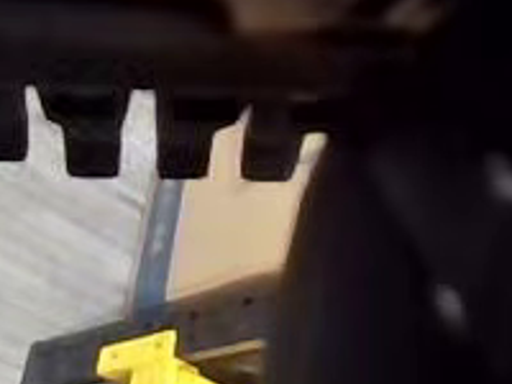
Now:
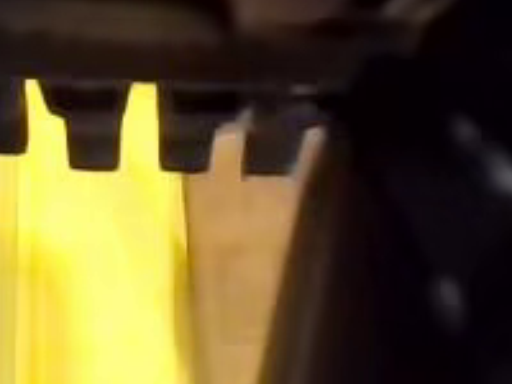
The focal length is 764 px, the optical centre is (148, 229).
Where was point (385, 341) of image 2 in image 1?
on the gripper
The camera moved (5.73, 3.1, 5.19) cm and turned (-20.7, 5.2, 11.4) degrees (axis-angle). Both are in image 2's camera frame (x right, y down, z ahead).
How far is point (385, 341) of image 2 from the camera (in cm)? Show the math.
Same point in image 1: it moves with the camera, so can't triangulate
Depth by eye ≈ 4.9 cm
